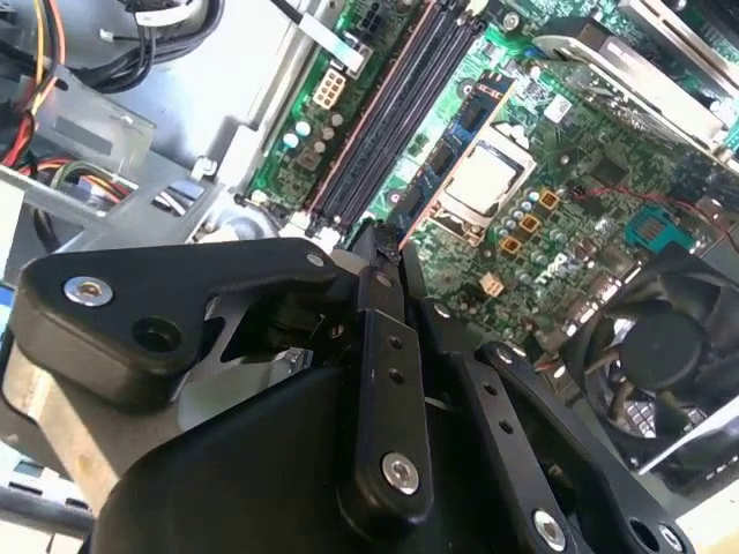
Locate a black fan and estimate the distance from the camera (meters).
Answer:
(658, 359), 0.228 meters

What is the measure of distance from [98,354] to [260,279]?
36 mm

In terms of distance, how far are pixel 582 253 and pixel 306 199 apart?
0.623ft

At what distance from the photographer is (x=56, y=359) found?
0.065 meters

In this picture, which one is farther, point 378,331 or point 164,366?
point 378,331

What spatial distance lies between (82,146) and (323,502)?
0.234 meters

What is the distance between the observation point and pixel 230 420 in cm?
6.7

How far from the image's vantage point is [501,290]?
0.321 meters

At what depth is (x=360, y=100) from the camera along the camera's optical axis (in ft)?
0.842

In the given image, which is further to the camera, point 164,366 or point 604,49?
point 604,49

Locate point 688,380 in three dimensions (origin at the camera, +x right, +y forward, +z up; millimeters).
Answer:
(149, 210, -48)

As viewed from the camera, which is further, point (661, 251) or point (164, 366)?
point (661, 251)

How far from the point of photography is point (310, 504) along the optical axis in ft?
0.198

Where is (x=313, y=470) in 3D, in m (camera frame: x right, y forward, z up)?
(-0.008, 0.066, -0.028)

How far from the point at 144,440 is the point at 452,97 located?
0.809 ft

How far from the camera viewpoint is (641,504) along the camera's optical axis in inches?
3.20

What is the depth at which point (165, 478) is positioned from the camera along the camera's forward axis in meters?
0.054

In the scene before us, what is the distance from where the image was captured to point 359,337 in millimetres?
95
